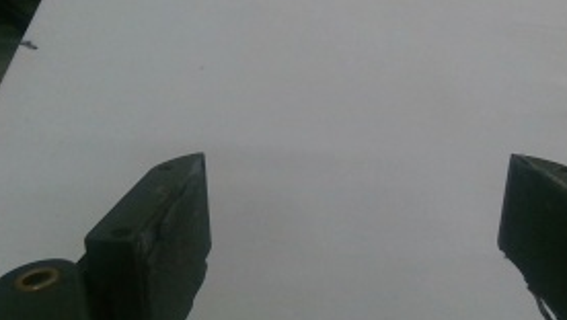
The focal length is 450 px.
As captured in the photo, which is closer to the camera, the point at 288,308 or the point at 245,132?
the point at 288,308

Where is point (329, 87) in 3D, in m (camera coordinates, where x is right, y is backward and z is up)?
(0.023, -0.224, 0.036)

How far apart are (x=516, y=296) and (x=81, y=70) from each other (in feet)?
0.676

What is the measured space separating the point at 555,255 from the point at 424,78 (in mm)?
167

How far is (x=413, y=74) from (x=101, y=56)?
0.158 metres

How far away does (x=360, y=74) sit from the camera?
9.20 inches

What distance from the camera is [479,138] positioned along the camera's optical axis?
215 mm

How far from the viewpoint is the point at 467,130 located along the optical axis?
218 millimetres

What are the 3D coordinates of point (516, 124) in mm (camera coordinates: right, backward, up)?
(122, -226, 19)

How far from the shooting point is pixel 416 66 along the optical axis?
24.5 cm

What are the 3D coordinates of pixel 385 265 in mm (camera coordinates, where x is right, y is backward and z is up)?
(38, -164, -40)

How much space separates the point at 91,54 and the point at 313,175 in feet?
0.391

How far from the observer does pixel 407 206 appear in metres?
0.183

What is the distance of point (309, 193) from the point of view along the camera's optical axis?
181 millimetres

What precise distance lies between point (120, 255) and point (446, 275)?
0.132 m

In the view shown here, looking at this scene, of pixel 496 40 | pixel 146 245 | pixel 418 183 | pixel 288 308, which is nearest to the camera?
pixel 146 245

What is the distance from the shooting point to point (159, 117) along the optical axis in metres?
0.195

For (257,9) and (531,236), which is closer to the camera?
(531,236)

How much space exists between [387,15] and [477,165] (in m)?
0.119

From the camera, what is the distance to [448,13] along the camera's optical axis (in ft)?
0.944

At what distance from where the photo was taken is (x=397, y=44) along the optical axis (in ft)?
0.842

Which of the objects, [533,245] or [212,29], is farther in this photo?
[212,29]

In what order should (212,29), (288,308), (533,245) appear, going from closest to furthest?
(533,245) → (288,308) → (212,29)
